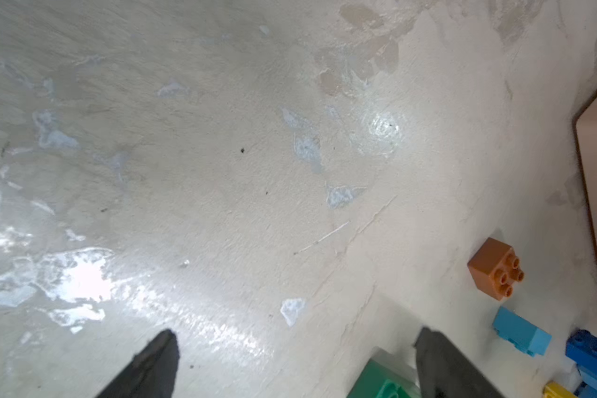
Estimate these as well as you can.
Query: The orange-brown brick at pixel 492,265 would end up on which side, left or right, if the picture were turned through 180°?
Result: Left.
Query: After exchanging the two side halves of this picture, would the left half contain the blue brick at pixel 530,338?
Result: Yes.
Query: Turn the image a quarter turn counterclockwise. Which of the blue brick at pixel 530,338 or the orange-brown brick at pixel 492,265 would then be further right?
Result: The blue brick.
Query: Which half of the picture would contain the orange-brown brick at pixel 492,265, left or right, after a flip that keeps the left and right edges where they are?
Result: Right.
Query: If the robot turned its wrist camera as little as possible so that the blue brick at pixel 530,338 just slipped out of view, would it turn right or left?
Result: Left.
